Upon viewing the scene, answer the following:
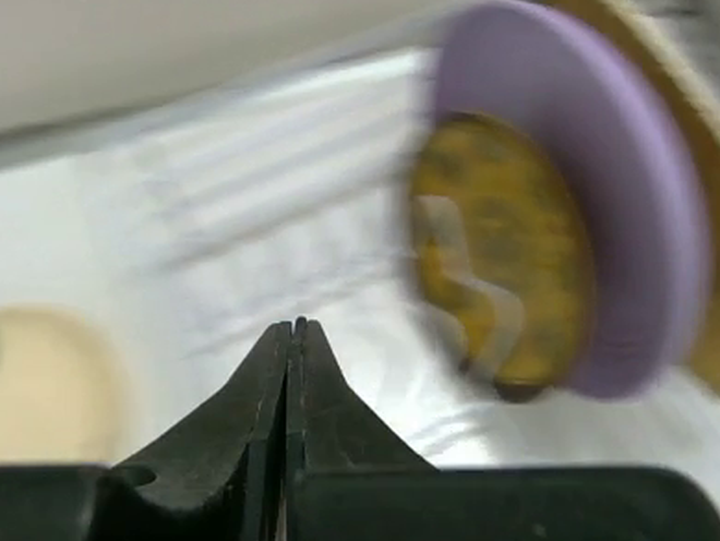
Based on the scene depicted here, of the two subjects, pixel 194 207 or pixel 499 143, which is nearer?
pixel 499 143

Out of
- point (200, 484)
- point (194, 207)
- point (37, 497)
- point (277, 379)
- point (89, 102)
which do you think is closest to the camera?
point (37, 497)

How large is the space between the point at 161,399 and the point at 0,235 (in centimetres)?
17.6

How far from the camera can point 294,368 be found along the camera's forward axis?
4.53 inches

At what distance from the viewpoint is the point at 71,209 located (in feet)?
1.626

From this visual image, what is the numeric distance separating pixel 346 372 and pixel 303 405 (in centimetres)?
33.4

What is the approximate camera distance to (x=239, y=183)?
1.641 ft

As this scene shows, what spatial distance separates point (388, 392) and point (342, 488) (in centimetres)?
39.4

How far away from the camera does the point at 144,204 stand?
19.51 inches

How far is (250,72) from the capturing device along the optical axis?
1.835ft

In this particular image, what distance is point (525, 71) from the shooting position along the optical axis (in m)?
0.315

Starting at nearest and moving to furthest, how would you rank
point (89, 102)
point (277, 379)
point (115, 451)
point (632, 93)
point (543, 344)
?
point (277, 379) < point (632, 93) < point (543, 344) < point (115, 451) < point (89, 102)

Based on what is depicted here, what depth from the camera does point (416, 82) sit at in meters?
0.540

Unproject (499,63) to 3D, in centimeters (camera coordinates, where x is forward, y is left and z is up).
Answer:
(32.9, -6.2, 9.3)

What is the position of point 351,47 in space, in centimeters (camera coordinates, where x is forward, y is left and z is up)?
(55.8, 0.7, 17.2)

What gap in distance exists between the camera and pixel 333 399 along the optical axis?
102 millimetres

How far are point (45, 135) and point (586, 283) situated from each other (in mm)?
420

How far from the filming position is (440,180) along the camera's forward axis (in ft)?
1.251

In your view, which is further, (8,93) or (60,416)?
(8,93)

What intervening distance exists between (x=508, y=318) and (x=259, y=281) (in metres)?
0.170

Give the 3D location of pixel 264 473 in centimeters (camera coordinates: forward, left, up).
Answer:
(7.9, 1.0, -2.2)

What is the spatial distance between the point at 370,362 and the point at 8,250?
0.258m

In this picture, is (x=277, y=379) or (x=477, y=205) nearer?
(x=277, y=379)
